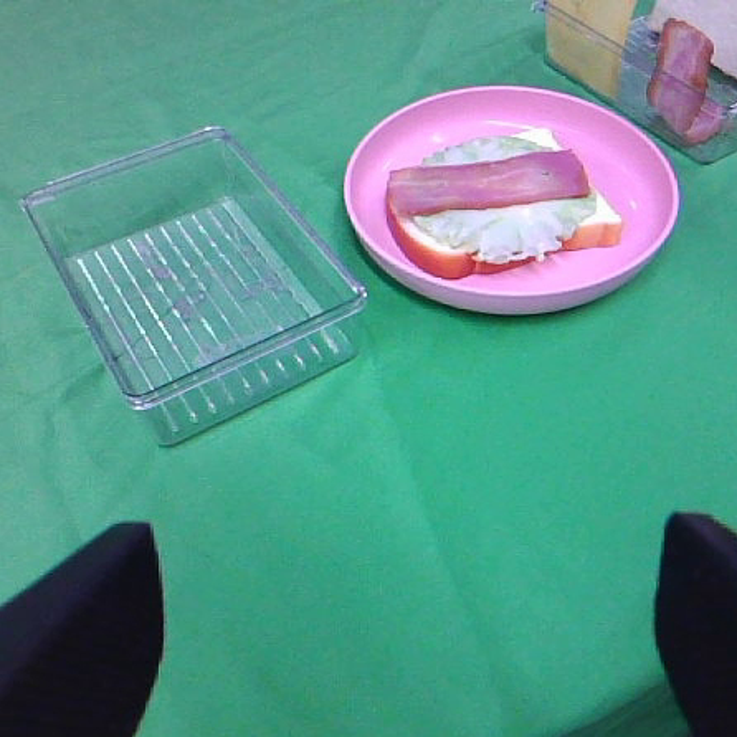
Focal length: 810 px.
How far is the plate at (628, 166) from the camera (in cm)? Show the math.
Physical span: about 20.7 cm
Edge pixels: (346, 199), (678, 199)
Span in pixels = 678 - 346 = 332 px
Distance from the camera = focal length * physical span / span in pixels = 810 * 20.7 / 332 = 50.5 cm
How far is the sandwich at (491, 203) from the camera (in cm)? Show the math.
Physical span: about 12.9 cm
Edge pixels: (391, 227), (589, 181)
Span in pixels = sqrt((589 - 391)^2 + (227 - 181)^2) = 203 px
Distance from the camera = focal length * physical span / span in pixels = 810 * 12.9 / 203 = 51.5 cm
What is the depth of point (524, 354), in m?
0.47
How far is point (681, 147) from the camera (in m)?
0.59
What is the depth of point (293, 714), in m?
0.34
